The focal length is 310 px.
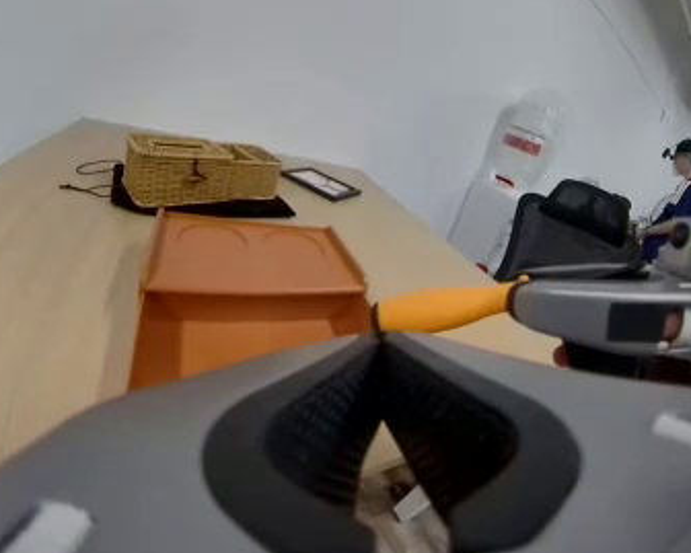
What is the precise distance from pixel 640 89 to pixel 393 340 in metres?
3.088

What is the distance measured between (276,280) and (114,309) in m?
0.183

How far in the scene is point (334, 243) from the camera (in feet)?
1.422

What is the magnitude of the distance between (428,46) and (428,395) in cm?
126.6

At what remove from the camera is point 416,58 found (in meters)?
0.949

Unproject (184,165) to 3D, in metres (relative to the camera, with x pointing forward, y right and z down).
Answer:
(0.471, -0.277, -0.174)

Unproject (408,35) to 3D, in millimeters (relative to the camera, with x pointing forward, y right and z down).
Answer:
(884, 225, -866)

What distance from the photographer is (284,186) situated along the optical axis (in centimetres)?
76.8

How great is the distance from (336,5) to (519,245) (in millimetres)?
1098

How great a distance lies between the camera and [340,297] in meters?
0.364

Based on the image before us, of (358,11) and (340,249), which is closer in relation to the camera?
(340,249)

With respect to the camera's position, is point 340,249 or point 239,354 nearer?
point 239,354

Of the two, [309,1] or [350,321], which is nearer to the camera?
[350,321]

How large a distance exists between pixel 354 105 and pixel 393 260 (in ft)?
2.305

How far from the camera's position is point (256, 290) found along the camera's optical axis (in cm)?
31.7

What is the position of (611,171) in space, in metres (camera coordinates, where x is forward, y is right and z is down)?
(1.936, 2.203, -0.731)

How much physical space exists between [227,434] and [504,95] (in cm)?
162.4

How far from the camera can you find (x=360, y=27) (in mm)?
821

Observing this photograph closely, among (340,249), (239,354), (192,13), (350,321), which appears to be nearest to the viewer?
(239,354)

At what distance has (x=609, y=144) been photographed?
1.730m

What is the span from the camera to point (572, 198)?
94.9cm

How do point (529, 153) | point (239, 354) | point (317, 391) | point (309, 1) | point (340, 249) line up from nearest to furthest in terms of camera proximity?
1. point (317, 391)
2. point (239, 354)
3. point (340, 249)
4. point (309, 1)
5. point (529, 153)

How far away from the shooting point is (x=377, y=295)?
494 millimetres
